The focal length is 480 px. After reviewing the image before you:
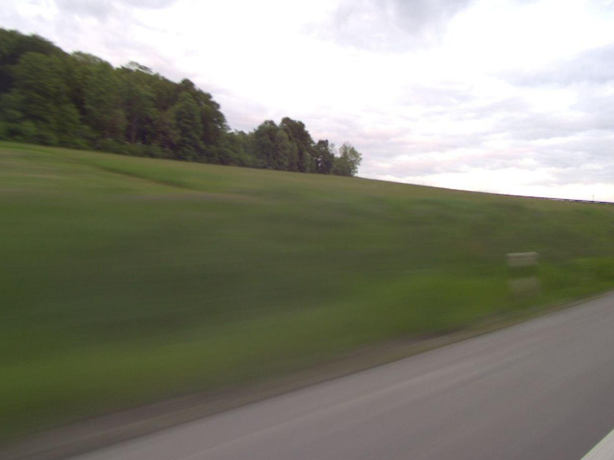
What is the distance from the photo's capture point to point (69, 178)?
1994 centimetres

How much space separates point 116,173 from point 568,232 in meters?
20.9

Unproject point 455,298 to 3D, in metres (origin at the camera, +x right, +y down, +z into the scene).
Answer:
(2.46, 1.11, 8.26)

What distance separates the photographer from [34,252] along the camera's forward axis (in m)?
6.04

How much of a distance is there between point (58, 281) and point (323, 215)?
273 inches

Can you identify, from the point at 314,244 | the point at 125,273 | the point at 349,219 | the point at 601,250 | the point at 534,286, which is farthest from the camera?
the point at 601,250

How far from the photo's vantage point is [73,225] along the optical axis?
6874 mm

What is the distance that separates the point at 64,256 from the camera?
6214 millimetres

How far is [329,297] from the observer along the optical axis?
8042 millimetres

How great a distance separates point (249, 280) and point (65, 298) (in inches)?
110

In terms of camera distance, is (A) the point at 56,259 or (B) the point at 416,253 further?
(B) the point at 416,253

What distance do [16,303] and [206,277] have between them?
2.55 meters

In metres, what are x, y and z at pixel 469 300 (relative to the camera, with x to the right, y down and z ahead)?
(2.73, 1.15, 8.42)

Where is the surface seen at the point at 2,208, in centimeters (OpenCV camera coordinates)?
(-488, -33, 739)

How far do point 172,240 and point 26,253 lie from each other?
228 cm

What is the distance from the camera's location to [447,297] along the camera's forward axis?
8250mm

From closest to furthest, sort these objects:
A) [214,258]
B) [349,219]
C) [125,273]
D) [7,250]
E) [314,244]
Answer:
[7,250], [125,273], [214,258], [314,244], [349,219]

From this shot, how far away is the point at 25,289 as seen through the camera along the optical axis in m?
5.35

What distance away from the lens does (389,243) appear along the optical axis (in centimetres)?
1094

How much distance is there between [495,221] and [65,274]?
14329mm

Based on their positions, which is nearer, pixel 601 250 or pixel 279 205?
pixel 279 205

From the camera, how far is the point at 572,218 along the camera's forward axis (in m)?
23.6

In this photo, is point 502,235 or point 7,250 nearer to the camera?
point 7,250
